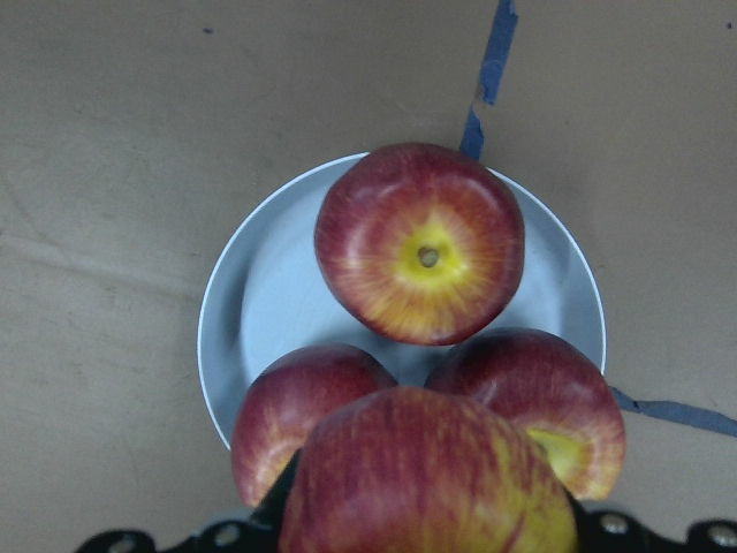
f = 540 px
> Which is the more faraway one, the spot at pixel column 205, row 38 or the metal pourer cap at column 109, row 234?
Not in the image
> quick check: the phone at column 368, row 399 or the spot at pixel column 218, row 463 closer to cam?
Can't see any phone
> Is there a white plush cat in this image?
No
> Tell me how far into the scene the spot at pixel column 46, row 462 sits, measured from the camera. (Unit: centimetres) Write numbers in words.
Twenty-eight centimetres
